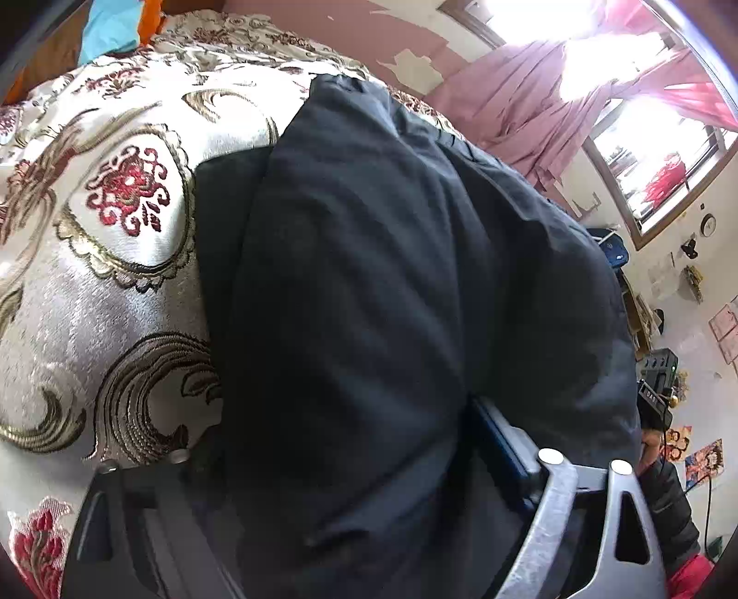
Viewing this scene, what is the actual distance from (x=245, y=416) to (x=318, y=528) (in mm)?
35

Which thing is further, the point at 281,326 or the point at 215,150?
the point at 215,150

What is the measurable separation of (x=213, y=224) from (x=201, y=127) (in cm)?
5.0

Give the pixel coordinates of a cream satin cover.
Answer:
[92, 277]

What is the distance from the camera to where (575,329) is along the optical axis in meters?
0.103

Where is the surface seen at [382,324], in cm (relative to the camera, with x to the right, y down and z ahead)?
(0.5, 0.1, 7.4)

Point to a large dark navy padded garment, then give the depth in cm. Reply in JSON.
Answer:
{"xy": [392, 300], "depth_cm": 7.6}

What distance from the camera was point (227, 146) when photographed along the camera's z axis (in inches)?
3.68

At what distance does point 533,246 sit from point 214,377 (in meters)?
0.144

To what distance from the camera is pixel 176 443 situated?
0.082 metres

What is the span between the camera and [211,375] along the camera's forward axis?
9.2 cm

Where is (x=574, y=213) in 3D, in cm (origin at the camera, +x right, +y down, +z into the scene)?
(112.7, -57.4, 114.3)

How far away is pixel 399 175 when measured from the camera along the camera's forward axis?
0.086 m

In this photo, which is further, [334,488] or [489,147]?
[489,147]

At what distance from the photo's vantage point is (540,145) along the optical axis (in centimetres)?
88.9

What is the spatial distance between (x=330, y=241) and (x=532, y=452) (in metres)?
0.083

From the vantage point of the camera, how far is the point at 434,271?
8.6 cm

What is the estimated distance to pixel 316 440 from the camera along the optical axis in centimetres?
6.4

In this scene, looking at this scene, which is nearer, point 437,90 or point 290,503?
point 290,503
